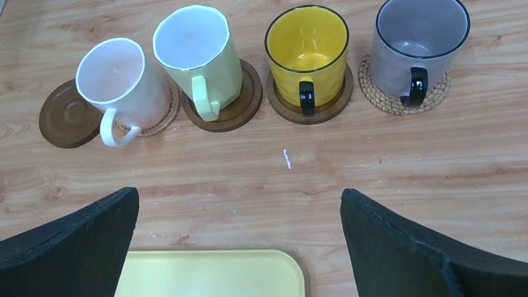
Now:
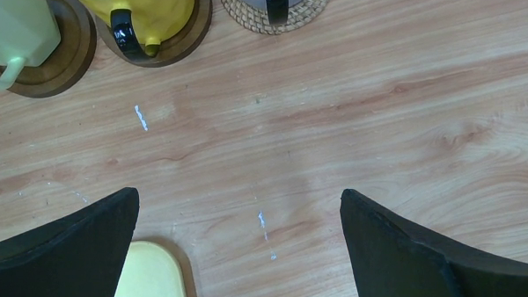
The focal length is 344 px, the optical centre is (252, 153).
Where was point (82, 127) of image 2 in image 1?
[241, 158]
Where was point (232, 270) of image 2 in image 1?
[344, 290]
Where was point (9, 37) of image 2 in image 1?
[221, 88]
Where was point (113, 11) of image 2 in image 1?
[301, 82]
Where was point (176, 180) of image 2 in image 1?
[308, 210]
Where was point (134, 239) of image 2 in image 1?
[267, 247]
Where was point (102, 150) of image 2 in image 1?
[253, 177]
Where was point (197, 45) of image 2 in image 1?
[338, 113]
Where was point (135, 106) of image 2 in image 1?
[284, 150]
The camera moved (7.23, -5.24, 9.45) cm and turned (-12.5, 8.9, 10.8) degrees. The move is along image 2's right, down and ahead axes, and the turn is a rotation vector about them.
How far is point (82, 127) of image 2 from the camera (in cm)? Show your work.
Same point in image 1: (241, 158)
Lens distortion: small
With the camera's turn undone = (241, 158) rotated by (12.5, -8.9, -10.8) degrees = (180, 89)
Disparity in x = 180 - 82 = 98 px
Pixels from centre = 180 - 252 = -72 px
Depth = (focal length * move right - pixels from centre * move ahead) / disparity = (344 * 7.23 - (-72) * 9.45) / 98 = (2487.12 - (-680.4)) / 98 = 3167.52 / 98 = 32.3 cm
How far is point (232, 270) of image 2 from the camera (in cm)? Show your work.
Same point in image 1: (344, 290)
Lens distortion: small
With the camera's turn undone = (344, 290) rotated by (12.5, -8.9, -10.8) degrees = (300, 193)
Disparity in y = 193 - 270 = -77 px
Pixels from centre = 193 - 153 = 40 px
Depth = (focal length * move down - pixels from centre * move ahead) / disparity = (344 * (-5.24) - 40 * 9.45) / (-77) = (-1802.56 - 378) / (-77) = -2180.56 / (-77) = 28.3 cm
